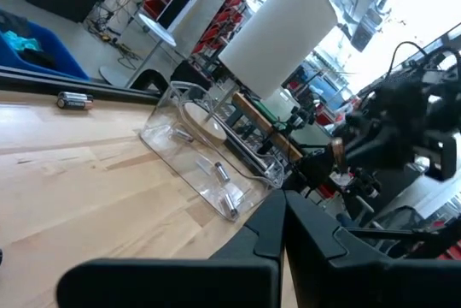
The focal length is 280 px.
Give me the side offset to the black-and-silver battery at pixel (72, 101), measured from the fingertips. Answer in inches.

left 10.8 in

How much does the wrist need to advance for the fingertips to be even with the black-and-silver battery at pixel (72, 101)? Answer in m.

about 0.288 m

